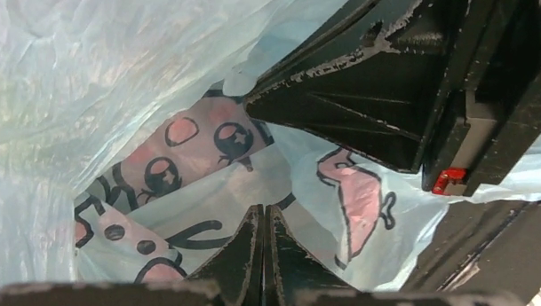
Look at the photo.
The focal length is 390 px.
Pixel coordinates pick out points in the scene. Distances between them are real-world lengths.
distance from the point at (473,229) to the point at (403,178) - 12.0 centimeters.
camera range to the point at (403,178) - 18.1 centimeters.
shallower of the point at (512,285) and the point at (283,105) - The point at (283,105).
viewer distance to the point at (405,55) - 12.0 centimeters.
distance the point at (512,285) to the point at (283,105) - 22.0 centimeters.
